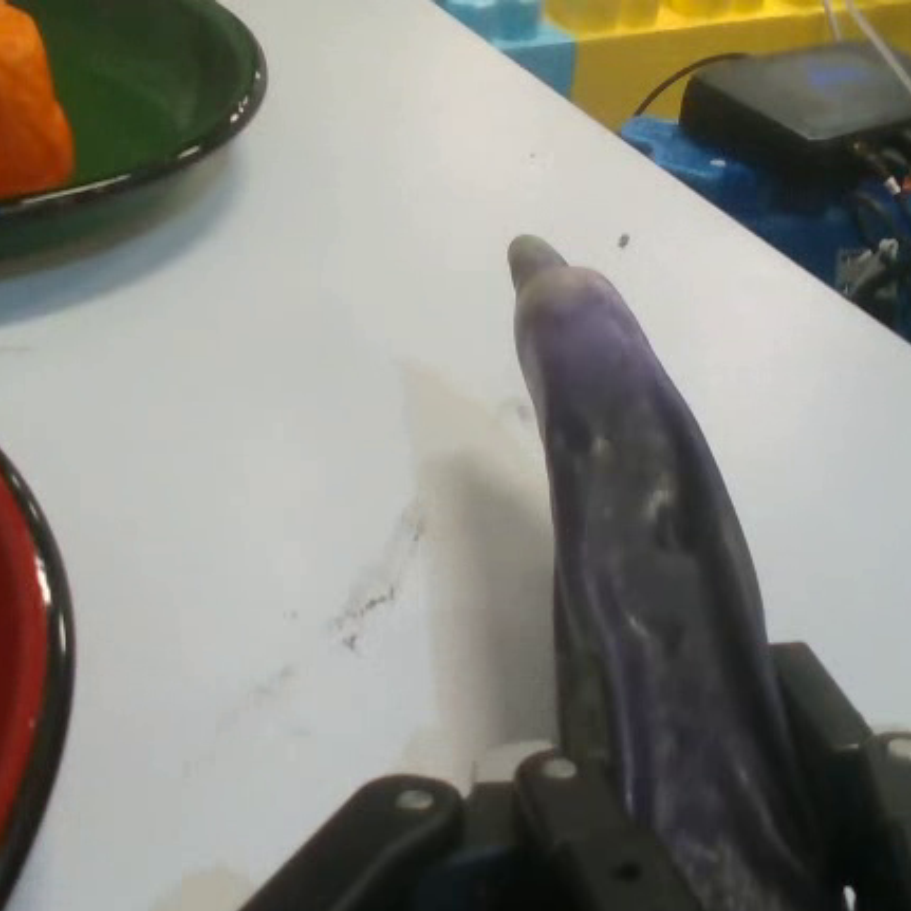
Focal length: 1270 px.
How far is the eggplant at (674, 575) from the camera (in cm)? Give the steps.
True size ≈ 2.9 cm
Opposite edges: (554, 608), (748, 556)
Apparent size = √((748 - 554)² + (608 - 556)²) = 201 px
Distance from the camera = focal length · true size / apparent size = 1270 · 2.9 / 201 = 18.3 cm
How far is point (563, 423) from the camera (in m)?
0.21
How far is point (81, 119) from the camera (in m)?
0.42
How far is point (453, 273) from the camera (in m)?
0.38
